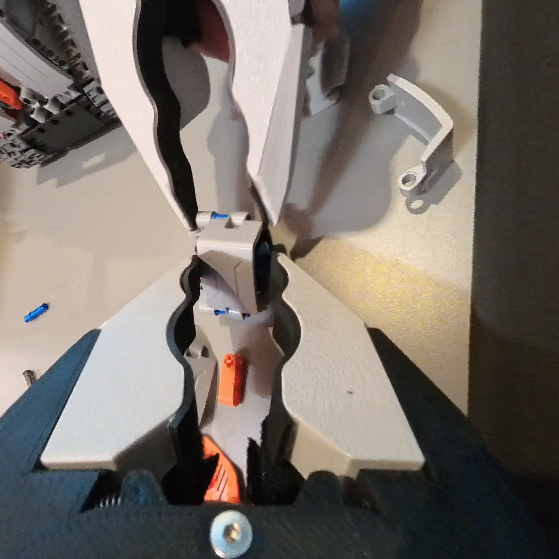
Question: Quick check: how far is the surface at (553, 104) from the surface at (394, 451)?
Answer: approximately 0.115 meters

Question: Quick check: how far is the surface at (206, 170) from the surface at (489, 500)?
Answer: approximately 0.186 meters

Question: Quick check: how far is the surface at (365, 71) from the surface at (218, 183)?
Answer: approximately 0.087 meters

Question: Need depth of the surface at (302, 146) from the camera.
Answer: approximately 0.175 meters

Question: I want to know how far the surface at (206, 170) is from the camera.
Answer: approximately 0.198 meters

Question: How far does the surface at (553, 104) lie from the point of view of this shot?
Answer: approximately 0.118 meters

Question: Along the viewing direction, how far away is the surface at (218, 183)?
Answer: approximately 0.192 meters

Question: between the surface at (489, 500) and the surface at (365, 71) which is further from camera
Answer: the surface at (365, 71)

